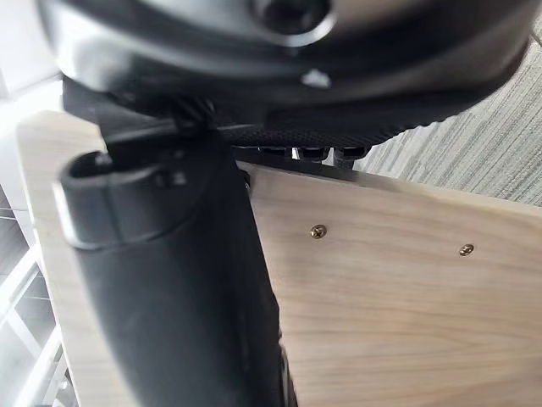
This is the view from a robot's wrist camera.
The spot at [218, 277] or the spot at [351, 198], which one's closer? Answer: the spot at [218, 277]
Compute the norm of the vector from the spot at [50, 229] to the spot at [102, 151]. Answer: approximately 3.2in
Need depth of the spot at [333, 252] from the camera. Answer: approximately 5.1in
checking depth order, the spot at [354, 258] or the spot at [50, 229] nearer the camera? Answer: the spot at [50, 229]
